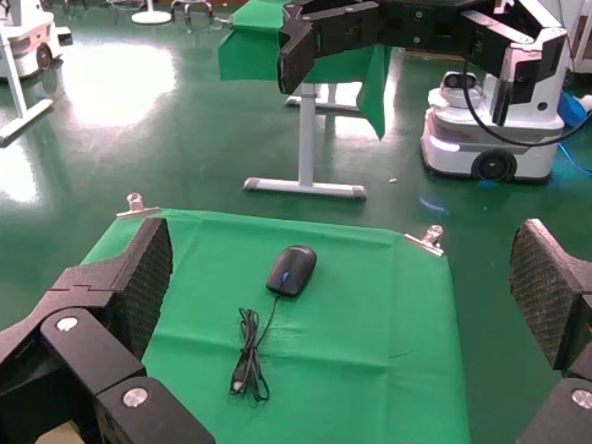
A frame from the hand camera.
Prompt: If you measured from the camera, how much farther would the spot at (292, 279) be than the spot at (277, 416) in metres? Number only.
Response: 0.17

Prompt: Depth ordering question: the black mouse seen at (291, 268) in front of the spot at (74, 247) relative to the camera? Yes or no?
Response: Yes

Prompt: Give me the depth of the spot at (198, 47). Give it in metres. Number only.
Response: 3.87

Prompt: Please determine how far apart the black mouse seen at (291, 268) and the spot at (74, 247) are. Give it in metres. Number only.
Response: 1.42

Prompt: Distance of the spot at (590, 91) from the lens in metres? Number only.
Response: 3.20

